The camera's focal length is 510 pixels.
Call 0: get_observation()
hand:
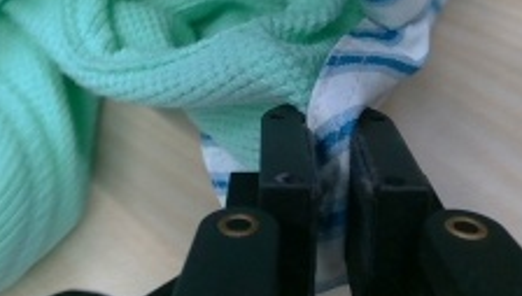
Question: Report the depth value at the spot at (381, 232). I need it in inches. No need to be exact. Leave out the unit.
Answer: 3

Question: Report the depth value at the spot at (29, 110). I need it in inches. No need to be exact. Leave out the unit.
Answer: 5

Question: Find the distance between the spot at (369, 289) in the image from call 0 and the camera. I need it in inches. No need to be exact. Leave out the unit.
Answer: 3

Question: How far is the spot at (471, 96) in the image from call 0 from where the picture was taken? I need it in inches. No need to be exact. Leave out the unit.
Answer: 6

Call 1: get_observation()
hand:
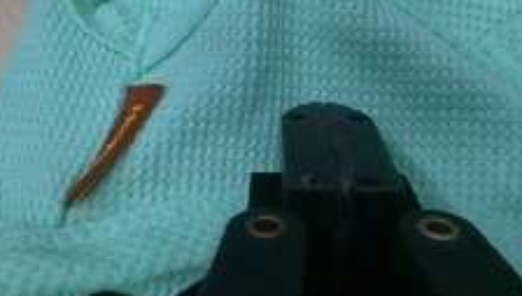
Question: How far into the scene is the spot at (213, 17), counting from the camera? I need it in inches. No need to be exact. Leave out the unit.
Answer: 5

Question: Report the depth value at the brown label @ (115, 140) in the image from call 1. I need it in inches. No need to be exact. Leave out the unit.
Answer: 4

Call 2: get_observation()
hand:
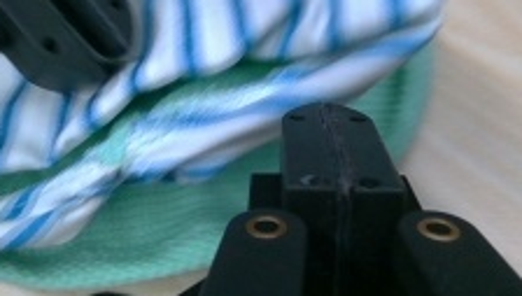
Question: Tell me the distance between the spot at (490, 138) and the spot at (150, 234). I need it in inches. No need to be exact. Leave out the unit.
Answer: 4

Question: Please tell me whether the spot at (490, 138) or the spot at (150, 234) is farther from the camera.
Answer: spot at (490, 138)

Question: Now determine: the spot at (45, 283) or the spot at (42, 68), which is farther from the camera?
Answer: spot at (45, 283)

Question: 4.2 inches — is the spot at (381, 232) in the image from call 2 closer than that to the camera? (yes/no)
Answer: yes

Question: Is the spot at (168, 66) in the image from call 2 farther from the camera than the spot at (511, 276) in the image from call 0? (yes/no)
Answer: yes

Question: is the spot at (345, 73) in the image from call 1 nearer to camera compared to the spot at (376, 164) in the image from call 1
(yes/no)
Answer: no

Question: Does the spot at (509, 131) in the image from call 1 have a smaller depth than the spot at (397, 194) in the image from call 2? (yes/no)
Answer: no

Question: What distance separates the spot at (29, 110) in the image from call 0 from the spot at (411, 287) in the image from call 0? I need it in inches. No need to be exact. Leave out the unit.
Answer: 4

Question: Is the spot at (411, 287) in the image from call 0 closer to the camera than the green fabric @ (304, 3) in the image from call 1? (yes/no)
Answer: yes

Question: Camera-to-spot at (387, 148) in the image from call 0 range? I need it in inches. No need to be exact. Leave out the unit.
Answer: 3

